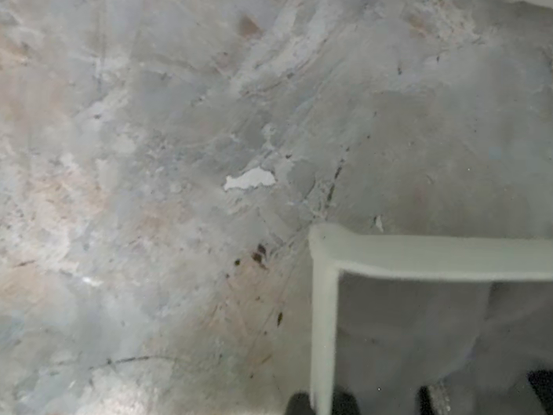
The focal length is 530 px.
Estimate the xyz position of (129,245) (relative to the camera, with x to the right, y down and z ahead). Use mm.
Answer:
(-33, 7, 126)

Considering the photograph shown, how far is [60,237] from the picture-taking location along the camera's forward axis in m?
0.125

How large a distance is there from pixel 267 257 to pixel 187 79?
0.043 meters

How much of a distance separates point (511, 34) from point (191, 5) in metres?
0.079

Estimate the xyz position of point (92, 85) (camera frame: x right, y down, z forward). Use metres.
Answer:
(-0.041, -0.026, 0.120)

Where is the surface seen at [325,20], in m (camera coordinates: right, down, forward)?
(0.012, -0.042, 0.122)

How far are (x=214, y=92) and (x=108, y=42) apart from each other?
0.026 meters

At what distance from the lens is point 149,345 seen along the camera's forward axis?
0.427 ft

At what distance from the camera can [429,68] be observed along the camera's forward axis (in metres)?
0.125

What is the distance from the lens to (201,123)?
123mm

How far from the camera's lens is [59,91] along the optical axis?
4.72 inches

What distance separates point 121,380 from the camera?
0.430 ft

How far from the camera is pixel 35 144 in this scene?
4.78 inches

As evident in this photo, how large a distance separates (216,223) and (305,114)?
0.104 ft

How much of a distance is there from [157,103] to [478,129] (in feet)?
0.258

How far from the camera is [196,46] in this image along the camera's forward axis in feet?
0.395

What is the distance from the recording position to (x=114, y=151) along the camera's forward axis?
0.123m
